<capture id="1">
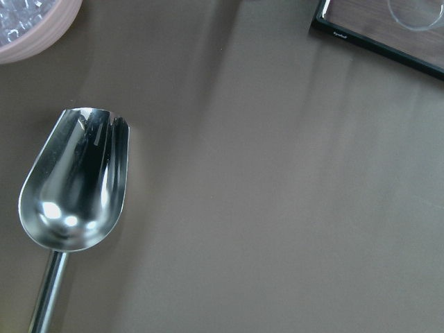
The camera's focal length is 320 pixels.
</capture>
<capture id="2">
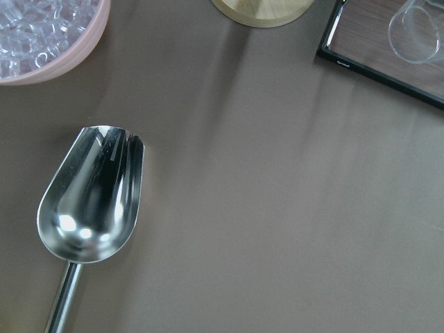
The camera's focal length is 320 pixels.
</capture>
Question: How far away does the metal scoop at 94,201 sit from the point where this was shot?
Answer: Approximately 13.3 inches.

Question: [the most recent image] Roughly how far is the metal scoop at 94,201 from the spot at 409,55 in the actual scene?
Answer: The distance is about 15.7 inches.

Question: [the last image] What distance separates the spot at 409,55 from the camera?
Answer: Roughly 15.0 inches from the viewpoint.

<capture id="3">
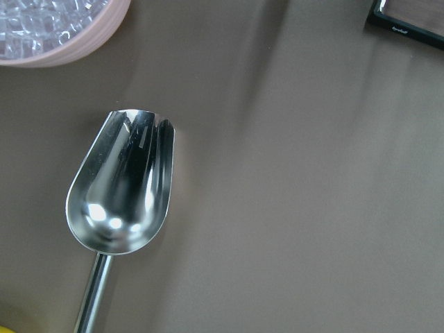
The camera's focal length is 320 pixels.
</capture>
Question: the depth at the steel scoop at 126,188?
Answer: 12.6 inches or so.

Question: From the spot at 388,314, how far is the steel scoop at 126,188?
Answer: Just about 12.0 inches.

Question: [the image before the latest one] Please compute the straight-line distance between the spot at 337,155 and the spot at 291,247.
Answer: Approximately 4.8 inches.

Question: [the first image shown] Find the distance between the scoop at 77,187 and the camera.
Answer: Estimated at 12.7 inches.

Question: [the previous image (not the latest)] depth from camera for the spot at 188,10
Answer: Around 14.6 inches.

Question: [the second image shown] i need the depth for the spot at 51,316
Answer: Around 12.1 inches.

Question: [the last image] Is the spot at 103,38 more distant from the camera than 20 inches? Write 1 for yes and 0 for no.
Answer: 0

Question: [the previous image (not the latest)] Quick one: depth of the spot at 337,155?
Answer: Depth: 15.1 inches.

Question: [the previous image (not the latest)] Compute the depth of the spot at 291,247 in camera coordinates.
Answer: The depth is 14.9 inches.

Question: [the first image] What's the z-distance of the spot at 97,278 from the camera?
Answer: It's 13.8 inches away.

